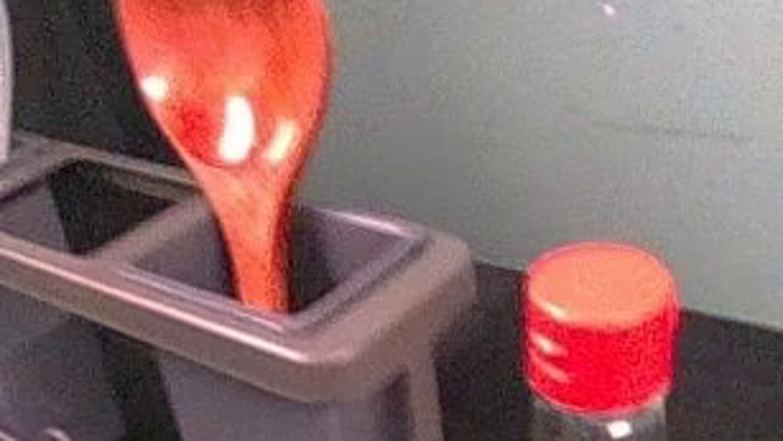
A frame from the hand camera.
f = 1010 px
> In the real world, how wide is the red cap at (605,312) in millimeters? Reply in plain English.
My estimate is 28mm.
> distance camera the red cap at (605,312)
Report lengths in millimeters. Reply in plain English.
It's about 191mm away.
